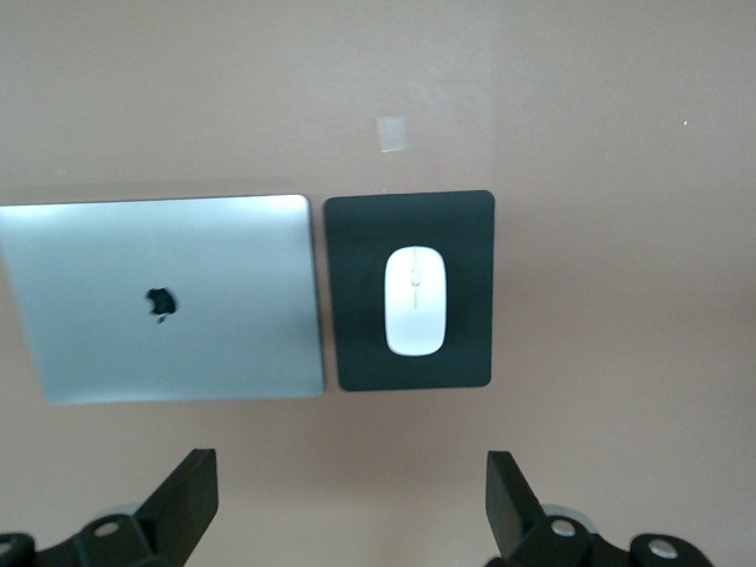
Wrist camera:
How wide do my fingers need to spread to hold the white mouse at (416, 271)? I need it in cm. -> 6.1 cm
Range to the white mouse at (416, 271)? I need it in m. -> 0.446 m
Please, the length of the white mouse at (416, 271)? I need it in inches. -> 4.5 in
